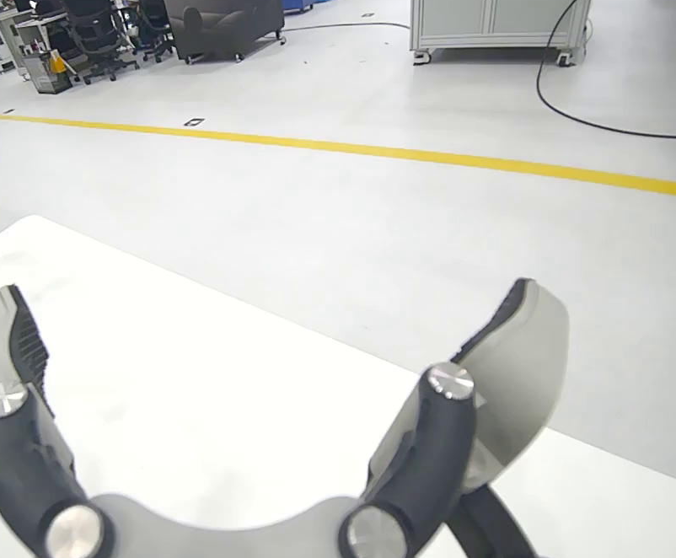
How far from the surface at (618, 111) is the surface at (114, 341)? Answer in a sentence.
The segment joining the surface at (114, 341) and the surface at (618, 111) has a length of 255.2 centimetres.
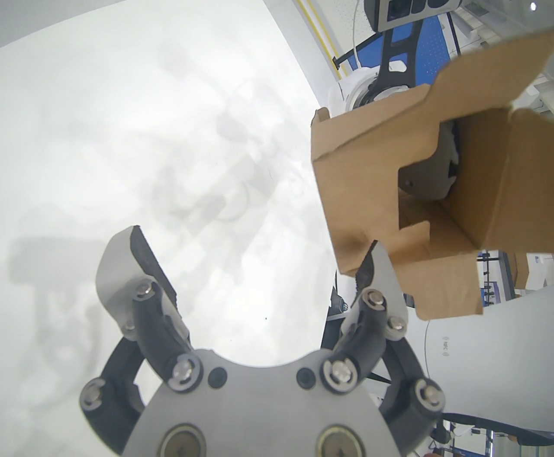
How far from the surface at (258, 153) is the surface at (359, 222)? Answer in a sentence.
The segment joining the surface at (359, 222) and the surface at (258, 153) has a length of 28.2 centimetres.
